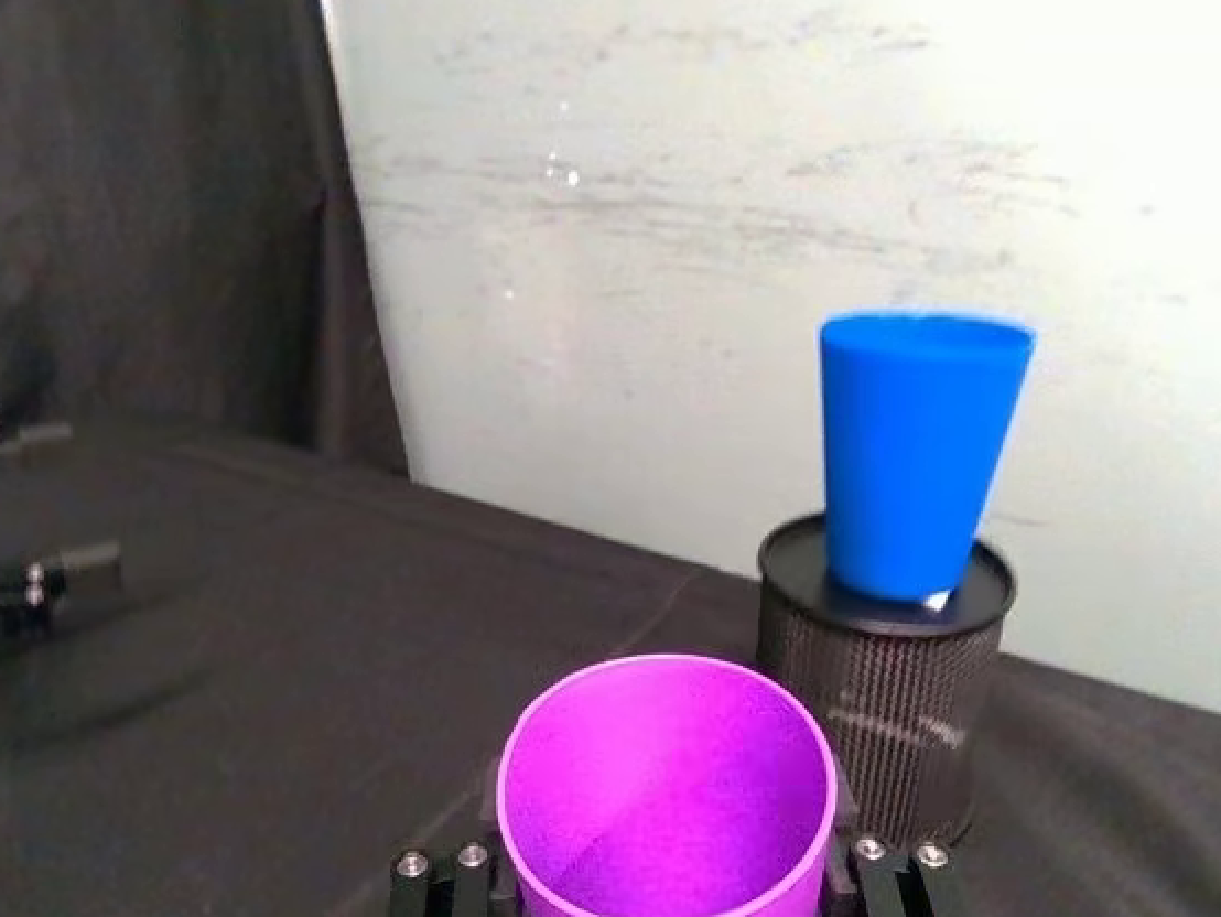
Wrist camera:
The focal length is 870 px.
Please, the length of the blue cup located at (917,386) (cm)?
9.6 cm
How wide must the gripper open to fit around the blue cup located at (917,386) (cm)?
5.0 cm
Give me the range from the camera to the purple cup located at (668,783). Give it in cm.
16.7 cm
Please give distance of the purple cup located at (668,783) from the blue cup located at (917,386). Give it in cm.
13.8 cm
